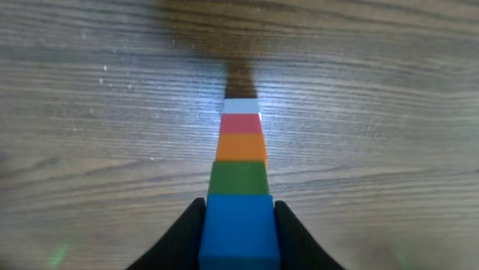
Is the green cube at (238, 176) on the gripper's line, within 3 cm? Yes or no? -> Yes
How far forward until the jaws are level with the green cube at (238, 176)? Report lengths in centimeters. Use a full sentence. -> The remaining forward travel before the fingers are even with the green cube at (238, 176) is 0.8 cm.
